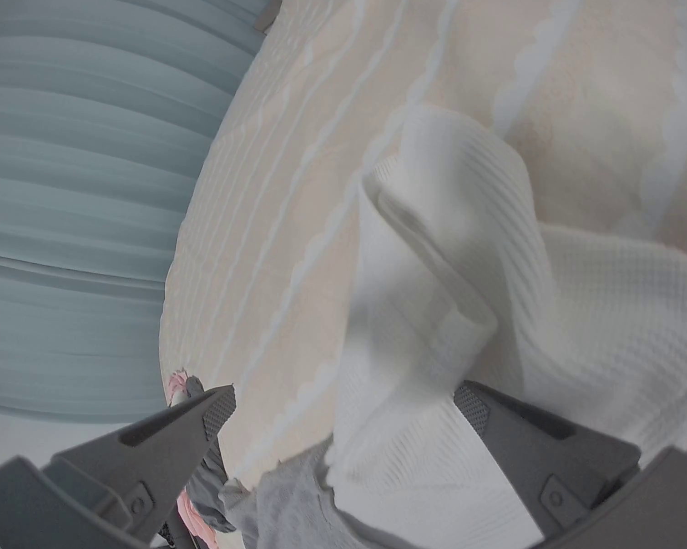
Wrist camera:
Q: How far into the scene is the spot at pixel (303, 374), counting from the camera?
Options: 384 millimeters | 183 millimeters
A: 183 millimeters
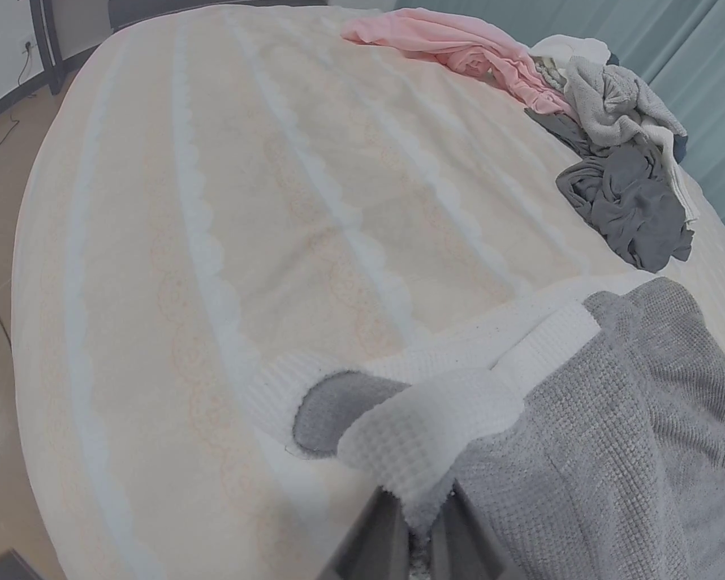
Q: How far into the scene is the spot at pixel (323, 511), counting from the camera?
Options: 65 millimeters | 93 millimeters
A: 93 millimeters
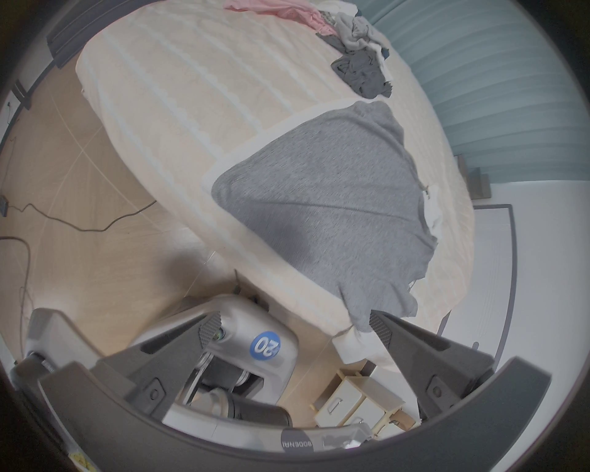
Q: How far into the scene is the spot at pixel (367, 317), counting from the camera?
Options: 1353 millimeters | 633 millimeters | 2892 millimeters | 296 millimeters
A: 296 millimeters
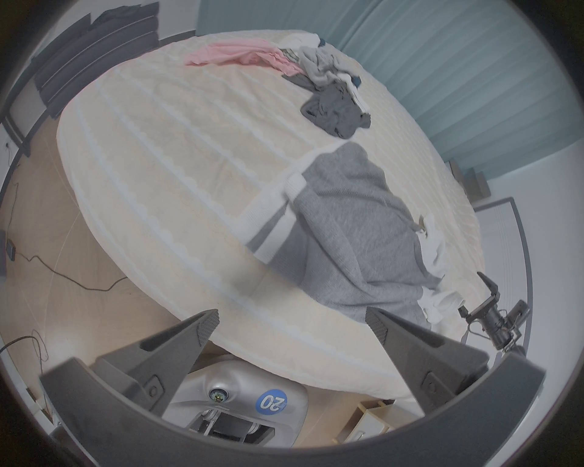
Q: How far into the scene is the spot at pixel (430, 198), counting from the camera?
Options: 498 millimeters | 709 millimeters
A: 498 millimeters
